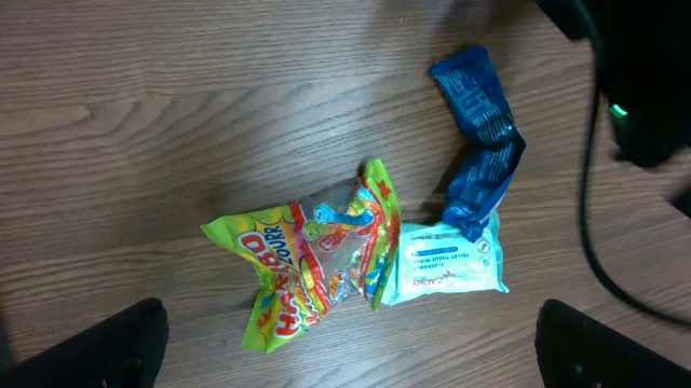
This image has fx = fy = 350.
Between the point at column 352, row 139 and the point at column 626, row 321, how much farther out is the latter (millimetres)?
93 mm
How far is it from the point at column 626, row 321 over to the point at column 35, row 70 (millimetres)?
662 mm
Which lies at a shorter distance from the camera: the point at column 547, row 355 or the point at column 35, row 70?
The point at column 547, row 355
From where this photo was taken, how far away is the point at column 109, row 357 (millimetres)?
74 mm
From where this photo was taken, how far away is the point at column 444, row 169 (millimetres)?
354 mm
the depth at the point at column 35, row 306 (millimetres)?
298 mm
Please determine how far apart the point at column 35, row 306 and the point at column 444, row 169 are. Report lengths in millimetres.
390 mm
